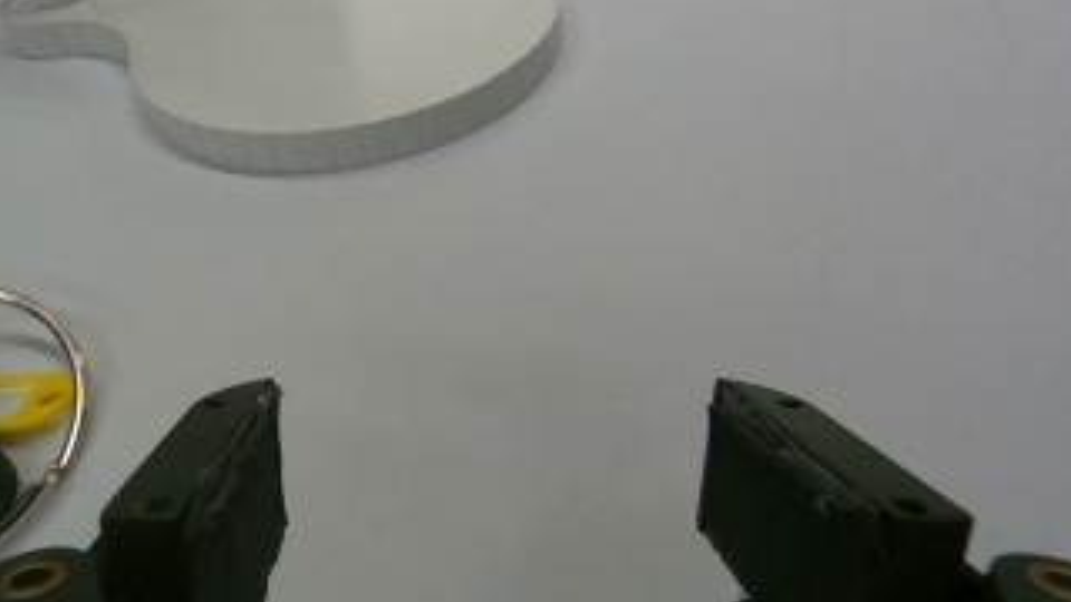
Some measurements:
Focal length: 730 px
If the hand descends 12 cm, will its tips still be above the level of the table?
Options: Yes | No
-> No
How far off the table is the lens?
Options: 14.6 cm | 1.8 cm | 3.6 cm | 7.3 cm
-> 14.6 cm
